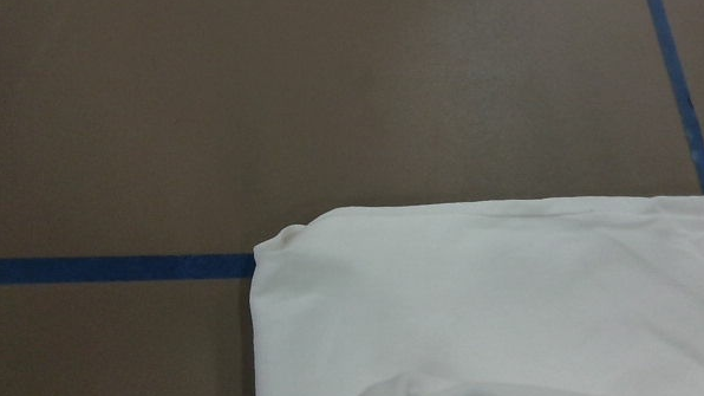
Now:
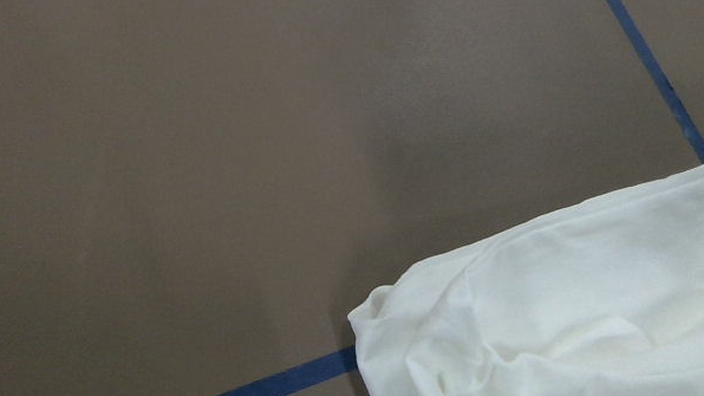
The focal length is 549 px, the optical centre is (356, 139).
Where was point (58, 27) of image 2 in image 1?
out of view
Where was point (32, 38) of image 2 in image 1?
out of view
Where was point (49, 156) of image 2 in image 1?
out of view
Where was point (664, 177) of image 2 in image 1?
out of view
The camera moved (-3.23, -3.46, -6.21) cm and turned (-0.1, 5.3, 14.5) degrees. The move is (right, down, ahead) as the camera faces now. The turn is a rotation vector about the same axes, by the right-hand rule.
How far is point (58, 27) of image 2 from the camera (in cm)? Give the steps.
Match in image 1: out of view, so can't triangulate
Estimated depth ≈ 28.8 cm
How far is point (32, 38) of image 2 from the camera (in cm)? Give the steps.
Match in image 1: out of view, so can't triangulate
Estimated depth ≈ 28.4 cm
